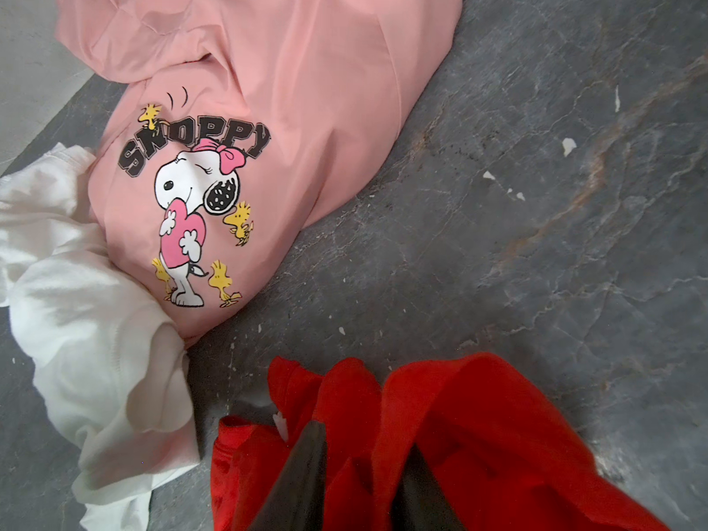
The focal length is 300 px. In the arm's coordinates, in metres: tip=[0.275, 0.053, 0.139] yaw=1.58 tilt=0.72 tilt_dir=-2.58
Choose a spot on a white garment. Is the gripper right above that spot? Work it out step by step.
White garment: pixel (95, 332)
Going straight down, the gripper lands at: (430, 363)
Offset right in the picture ≈ -0.229 m
Offset up in the picture ≈ 0.021 m
Picture right, in the arm's axes = (cos(yaw), sin(yaw)) = (cos(1.58), sin(1.58)) = (-0.009, 1.000)
Picture up, in the arm's axes = (-sin(yaw), cos(yaw)) = (-1.000, -0.009)
Move = offset right × picture right + offset up × picture up = -0.229 × (-0.009, 1.000) + 0.021 × (-1.000, -0.009) = (-0.019, -0.229) m
Target = tip + move = (0.275, 0.053) + (-0.019, -0.229) = (0.256, -0.176) m
Distance to move = √((-0.019)² + (-0.229)²) = 0.230 m
Lined up (within 0.02 m)? 0.230 ≥ 0.02, so no
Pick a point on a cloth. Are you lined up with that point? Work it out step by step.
Cloth: pixel (272, 93)
Going straight down, the gripper lands at: (430, 363)
Offset right in the picture ≈ -0.108 m
Offset up in the picture ≈ 0.198 m
Picture right, in the arm's axes = (cos(yaw), sin(yaw)) = (cos(1.58), sin(1.58)) = (-0.009, 1.000)
Picture up, in the arm's axes = (-sin(yaw), cos(yaw)) = (-1.000, -0.009)
Move = offset right × picture right + offset up × picture up = -0.108 × (-0.009, 1.000) + 0.198 × (-1.000, -0.009) = (-0.197, -0.110) m
Target = tip + move = (0.275, 0.053) + (-0.197, -0.110) = (0.078, -0.057) m
Distance to move = √((-0.197)² + (-0.110)²) = 0.226 m
Lined up (within 0.02 m)? 0.226 ≥ 0.02, so no
